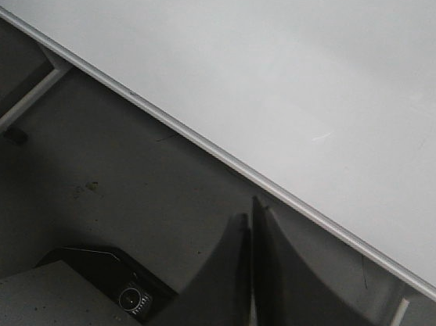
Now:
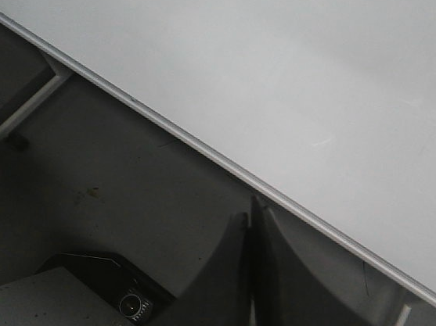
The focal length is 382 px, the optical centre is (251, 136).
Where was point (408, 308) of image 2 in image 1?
[406, 302]
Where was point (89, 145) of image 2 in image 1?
[88, 140]
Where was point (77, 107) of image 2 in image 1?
[76, 101]
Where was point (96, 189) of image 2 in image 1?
[95, 183]
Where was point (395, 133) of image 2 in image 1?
[395, 127]
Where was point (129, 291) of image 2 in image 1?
[129, 285]
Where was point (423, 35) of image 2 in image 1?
[424, 28]
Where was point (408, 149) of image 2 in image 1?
[408, 143]
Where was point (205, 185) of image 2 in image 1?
[204, 180]
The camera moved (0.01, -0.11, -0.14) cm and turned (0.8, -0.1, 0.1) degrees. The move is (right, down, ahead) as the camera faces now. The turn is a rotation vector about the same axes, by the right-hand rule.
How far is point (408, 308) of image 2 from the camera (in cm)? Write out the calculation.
In image 1: (406, 302)
Lens distortion: small
Without the rotation = (406, 302) rotated by (-0.8, 0.1, -0.1) degrees = (408, 308)
Disparity in x = 408 - 408 = 0 px, too small to triangulate
Depth ≈ 90.5 cm
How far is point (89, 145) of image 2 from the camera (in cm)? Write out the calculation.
In image 1: (88, 140)
Lens distortion: small
Without the rotation = (88, 140) rotated by (-0.8, 0.1, -0.1) degrees = (89, 146)
Disparity in y = 146 - 145 = 1 px, too small to triangulate
Depth ≈ 108.0 cm
